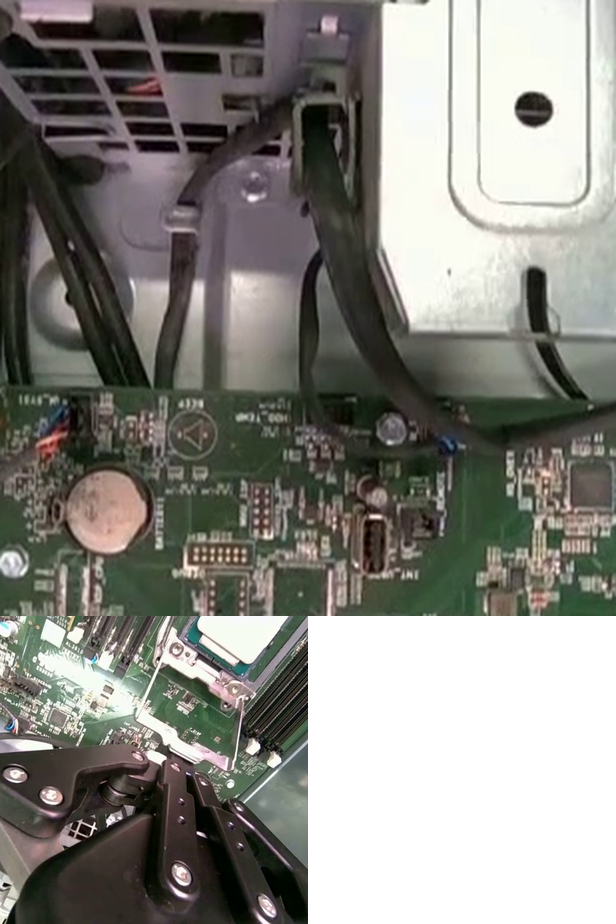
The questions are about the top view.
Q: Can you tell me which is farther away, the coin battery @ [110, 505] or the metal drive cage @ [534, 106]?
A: the coin battery
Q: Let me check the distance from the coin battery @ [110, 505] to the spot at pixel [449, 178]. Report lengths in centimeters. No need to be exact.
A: 12 centimeters
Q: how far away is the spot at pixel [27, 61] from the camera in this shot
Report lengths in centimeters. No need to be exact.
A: 15 centimeters
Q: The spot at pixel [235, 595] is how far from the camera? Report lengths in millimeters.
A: 194 millimeters
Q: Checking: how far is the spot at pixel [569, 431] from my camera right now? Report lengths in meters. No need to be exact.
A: 0.20 meters
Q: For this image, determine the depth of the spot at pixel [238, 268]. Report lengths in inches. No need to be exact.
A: 9 inches
